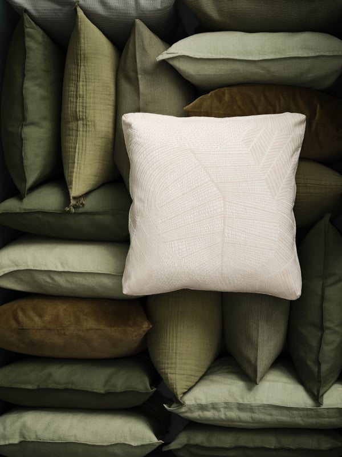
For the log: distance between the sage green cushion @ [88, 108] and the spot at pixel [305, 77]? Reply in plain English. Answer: Somewhere around 53 centimeters.
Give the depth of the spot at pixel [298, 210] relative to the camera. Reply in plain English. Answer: That's 190 centimeters.
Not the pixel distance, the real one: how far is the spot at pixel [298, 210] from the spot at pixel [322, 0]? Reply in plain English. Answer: ~50 centimeters
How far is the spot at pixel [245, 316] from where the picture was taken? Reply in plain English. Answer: 191 centimeters or so.
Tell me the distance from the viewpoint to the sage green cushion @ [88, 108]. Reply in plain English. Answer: Its depth is about 188 centimeters.
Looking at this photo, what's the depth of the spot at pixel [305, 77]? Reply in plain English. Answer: Estimated at 186 centimeters.
